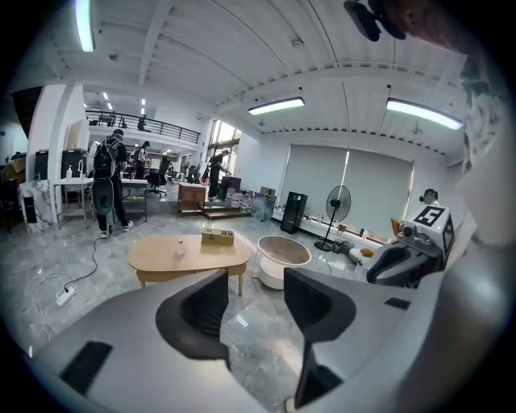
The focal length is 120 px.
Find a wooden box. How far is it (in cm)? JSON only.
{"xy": [218, 235], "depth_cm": 114.4}
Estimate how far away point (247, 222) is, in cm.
352.9
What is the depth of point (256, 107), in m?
2.187
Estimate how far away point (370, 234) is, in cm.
255.1
